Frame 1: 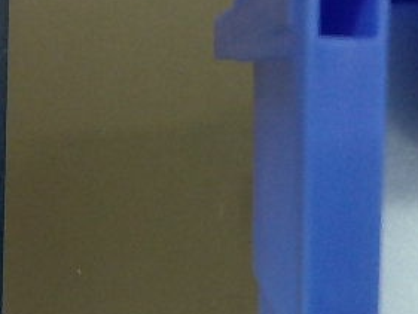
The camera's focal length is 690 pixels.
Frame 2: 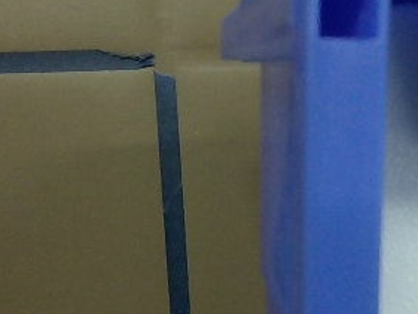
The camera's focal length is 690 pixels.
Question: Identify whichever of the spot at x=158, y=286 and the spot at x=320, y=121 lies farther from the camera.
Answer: spot at x=158, y=286

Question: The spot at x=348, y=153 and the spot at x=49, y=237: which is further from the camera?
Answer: spot at x=49, y=237

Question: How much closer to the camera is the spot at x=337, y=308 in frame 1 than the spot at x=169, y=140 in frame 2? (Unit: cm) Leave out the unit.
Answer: 22.8

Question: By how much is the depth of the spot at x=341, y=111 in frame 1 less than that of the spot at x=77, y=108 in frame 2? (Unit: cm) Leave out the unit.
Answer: 23.6

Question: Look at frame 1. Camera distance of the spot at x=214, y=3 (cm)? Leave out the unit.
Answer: 33.9

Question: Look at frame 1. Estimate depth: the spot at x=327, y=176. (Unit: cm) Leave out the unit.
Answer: 10.4

